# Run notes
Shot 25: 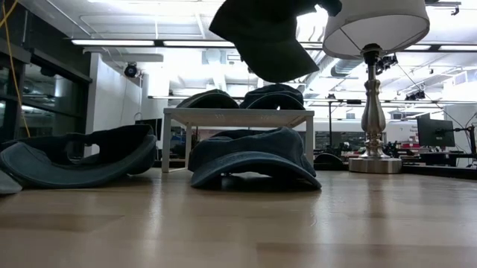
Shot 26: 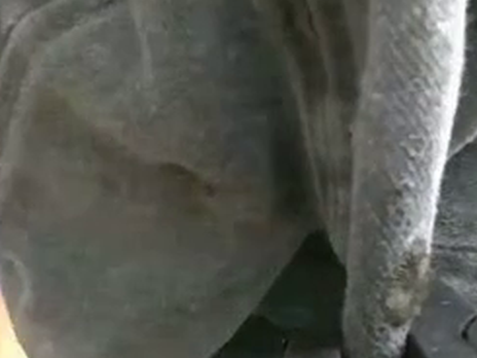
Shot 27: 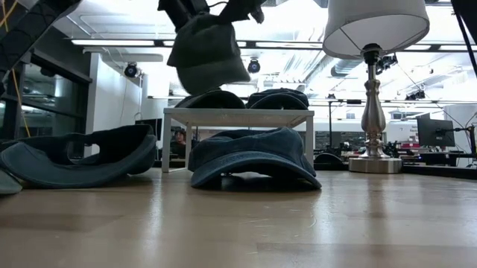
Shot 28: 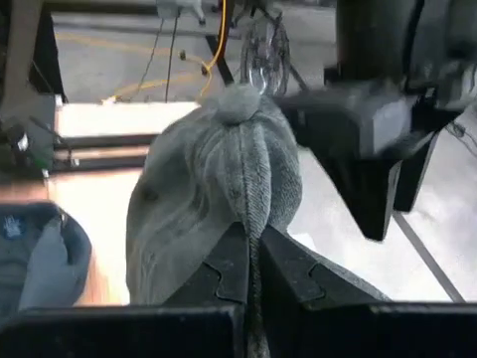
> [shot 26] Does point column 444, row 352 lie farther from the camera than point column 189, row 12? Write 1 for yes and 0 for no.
0
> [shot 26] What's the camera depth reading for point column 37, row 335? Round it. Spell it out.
Twelve centimetres
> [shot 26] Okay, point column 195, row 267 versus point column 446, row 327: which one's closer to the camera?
Point column 446, row 327
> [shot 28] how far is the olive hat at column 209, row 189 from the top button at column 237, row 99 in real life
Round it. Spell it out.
Three centimetres
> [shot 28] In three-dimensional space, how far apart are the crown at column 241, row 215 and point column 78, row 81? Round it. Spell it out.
Two hundred twenty-eight centimetres
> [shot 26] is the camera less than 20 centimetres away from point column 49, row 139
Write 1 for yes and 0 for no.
1
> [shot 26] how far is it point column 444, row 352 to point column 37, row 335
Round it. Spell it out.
Eight centimetres
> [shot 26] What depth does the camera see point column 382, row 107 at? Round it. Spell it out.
Seven centimetres
